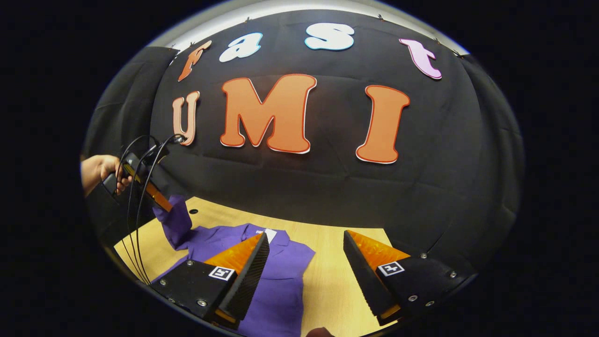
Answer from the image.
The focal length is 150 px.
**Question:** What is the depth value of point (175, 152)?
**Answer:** 63.2 cm

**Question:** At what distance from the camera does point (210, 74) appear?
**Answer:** 42.8 cm

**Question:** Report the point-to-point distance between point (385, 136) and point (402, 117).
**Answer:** 10.5 cm

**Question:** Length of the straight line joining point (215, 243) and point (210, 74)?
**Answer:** 78.5 cm

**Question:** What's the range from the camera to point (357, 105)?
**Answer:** 40.6 cm

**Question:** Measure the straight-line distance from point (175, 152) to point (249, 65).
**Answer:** 65.5 cm

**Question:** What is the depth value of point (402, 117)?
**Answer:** 39.3 cm

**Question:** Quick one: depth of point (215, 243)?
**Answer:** 43.5 cm

